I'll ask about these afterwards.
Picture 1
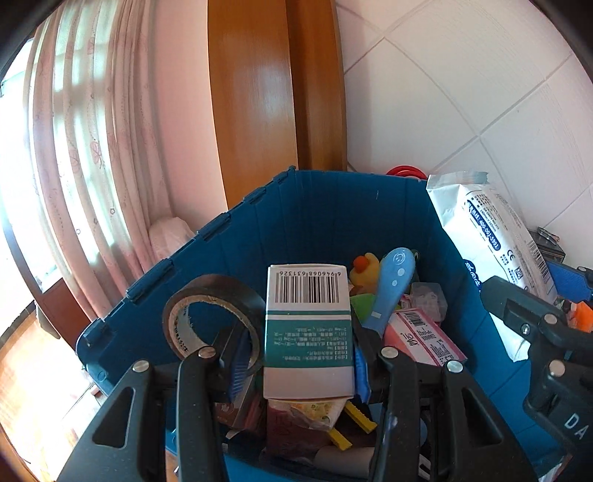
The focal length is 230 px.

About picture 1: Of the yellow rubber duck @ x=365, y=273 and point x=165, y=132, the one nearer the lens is the yellow rubber duck @ x=365, y=273.
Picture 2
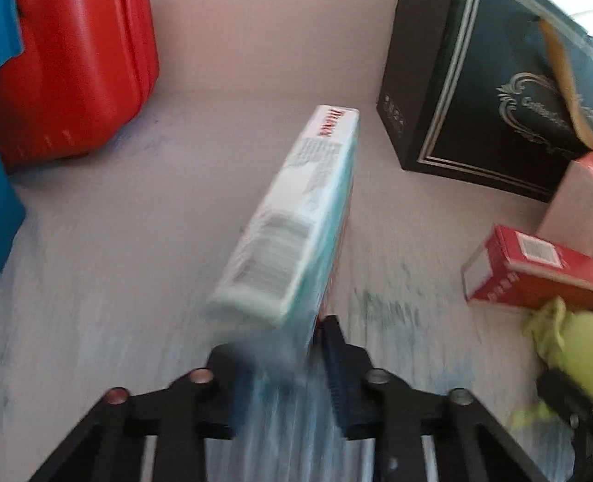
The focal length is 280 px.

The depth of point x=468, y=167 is 19.0 centimeters.
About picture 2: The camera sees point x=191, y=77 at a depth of 28.0 centimeters.
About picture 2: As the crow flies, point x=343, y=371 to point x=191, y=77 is 33.6 centimeters.
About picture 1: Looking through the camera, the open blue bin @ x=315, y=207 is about 54.0 centimeters away.
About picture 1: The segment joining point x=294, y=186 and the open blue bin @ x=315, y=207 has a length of 7.8 centimeters.
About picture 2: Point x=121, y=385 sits 9.2 centimeters from the camera.
